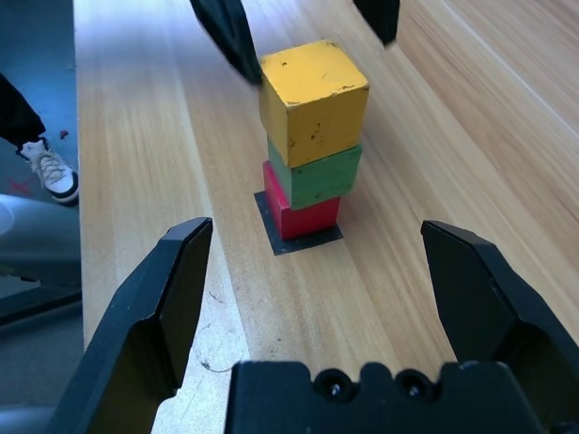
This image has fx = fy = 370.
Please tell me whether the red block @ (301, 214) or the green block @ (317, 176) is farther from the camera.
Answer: The red block
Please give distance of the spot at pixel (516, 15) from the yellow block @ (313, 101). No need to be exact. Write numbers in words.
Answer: Thirty-nine centimetres
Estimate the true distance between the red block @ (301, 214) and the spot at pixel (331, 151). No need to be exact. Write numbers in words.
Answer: Six centimetres
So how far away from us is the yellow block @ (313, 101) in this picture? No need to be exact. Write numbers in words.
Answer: Sixteen centimetres
